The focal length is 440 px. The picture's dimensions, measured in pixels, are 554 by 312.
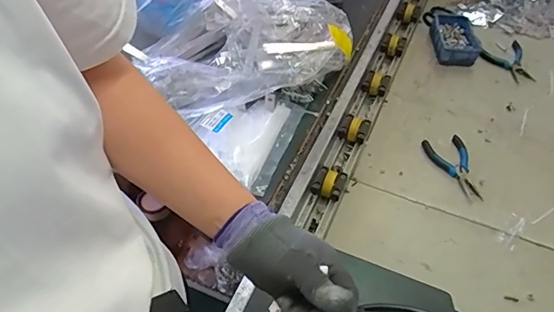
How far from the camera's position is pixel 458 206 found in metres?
0.799

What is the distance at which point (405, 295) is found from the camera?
1.966 feet

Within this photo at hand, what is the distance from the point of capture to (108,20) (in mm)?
350

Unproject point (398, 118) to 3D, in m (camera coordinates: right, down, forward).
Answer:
(0.264, -0.079, 0.940)

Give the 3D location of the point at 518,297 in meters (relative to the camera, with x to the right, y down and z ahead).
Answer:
(0.391, 0.227, 0.684)

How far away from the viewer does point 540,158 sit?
86.7cm

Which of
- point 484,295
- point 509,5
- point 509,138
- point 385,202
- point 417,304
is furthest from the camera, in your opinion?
point 509,5

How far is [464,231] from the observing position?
767 millimetres

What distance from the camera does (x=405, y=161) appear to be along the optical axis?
2.810 feet

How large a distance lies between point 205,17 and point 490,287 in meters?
0.715

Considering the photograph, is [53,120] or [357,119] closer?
[53,120]

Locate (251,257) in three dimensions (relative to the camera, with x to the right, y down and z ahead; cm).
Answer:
(-2.2, 9.5, 41.0)

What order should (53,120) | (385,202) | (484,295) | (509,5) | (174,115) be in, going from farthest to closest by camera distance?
1. (509,5)
2. (385,202)
3. (484,295)
4. (174,115)
5. (53,120)

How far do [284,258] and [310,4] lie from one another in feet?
2.026

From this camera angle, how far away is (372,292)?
60.2cm

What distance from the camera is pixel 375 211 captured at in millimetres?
797

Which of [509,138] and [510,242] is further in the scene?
[509,138]

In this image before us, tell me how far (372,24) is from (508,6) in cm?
45.7

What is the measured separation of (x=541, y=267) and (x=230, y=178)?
0.593 metres

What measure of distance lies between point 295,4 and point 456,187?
0.463m

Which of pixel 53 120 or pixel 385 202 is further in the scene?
pixel 385 202

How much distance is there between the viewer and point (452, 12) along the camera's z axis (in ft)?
3.742

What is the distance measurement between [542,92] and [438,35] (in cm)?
27.0
